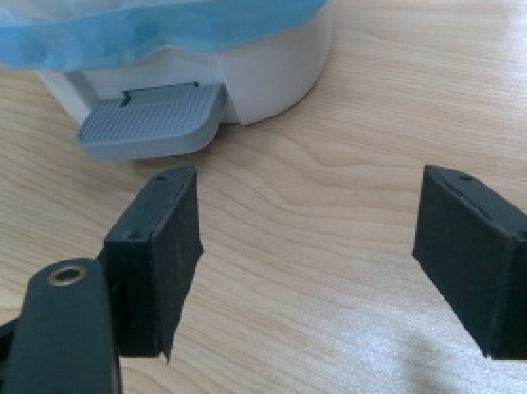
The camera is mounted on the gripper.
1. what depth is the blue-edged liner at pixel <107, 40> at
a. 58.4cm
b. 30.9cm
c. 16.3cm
c.
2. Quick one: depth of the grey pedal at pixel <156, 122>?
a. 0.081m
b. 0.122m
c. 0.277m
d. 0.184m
d.
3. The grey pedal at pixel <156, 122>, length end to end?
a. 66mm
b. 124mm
a.
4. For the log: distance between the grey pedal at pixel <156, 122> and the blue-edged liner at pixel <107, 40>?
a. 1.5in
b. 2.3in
a.
